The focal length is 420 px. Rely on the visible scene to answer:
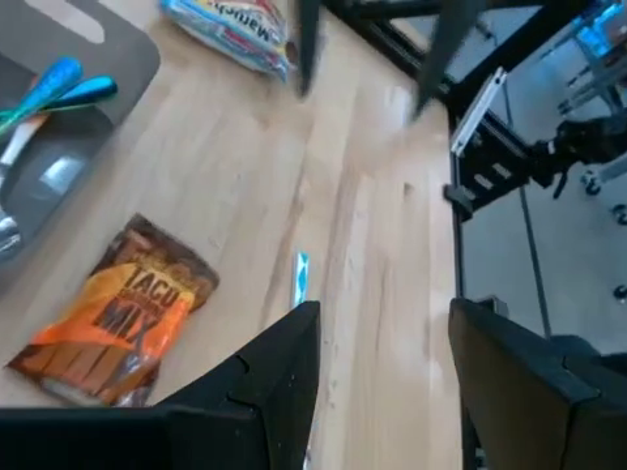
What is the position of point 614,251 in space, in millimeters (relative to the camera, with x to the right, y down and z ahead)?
(2582, 140, 3432)

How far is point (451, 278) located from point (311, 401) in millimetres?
444

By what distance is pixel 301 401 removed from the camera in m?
0.081

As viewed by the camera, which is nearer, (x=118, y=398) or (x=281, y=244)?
(x=118, y=398)

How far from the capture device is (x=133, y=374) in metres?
0.245

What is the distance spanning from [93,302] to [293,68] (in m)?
0.360

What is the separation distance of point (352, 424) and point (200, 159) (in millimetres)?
254

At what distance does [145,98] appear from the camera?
369mm

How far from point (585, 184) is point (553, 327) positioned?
7.064 ft

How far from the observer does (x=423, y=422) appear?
378 mm

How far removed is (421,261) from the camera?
484 mm

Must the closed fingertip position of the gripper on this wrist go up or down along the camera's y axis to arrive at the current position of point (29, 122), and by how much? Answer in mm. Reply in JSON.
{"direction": "up", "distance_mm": 92}

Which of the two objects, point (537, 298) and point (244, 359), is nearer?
point (244, 359)

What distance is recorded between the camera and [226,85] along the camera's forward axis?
0.432 m

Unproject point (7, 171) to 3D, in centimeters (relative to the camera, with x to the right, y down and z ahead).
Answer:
(-17.4, -3.6, 25.2)

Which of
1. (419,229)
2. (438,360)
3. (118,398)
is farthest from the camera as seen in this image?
(419,229)

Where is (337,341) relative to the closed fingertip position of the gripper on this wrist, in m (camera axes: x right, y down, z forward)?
(0.004, 0.072, 0.257)

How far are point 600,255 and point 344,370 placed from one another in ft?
11.921

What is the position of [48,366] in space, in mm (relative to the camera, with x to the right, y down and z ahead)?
(-138, 69, 229)

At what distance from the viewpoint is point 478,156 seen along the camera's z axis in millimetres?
777

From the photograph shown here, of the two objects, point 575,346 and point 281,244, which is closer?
point 281,244

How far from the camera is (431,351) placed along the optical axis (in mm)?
425

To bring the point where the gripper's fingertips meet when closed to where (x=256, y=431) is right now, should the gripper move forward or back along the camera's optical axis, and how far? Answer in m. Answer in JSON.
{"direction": "back", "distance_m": 0.052}

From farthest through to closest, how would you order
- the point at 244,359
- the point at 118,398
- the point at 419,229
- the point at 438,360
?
the point at 419,229, the point at 438,360, the point at 118,398, the point at 244,359

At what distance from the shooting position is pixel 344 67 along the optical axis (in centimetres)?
58.0

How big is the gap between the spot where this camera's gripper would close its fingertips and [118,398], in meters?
0.190

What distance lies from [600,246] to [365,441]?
3.749m
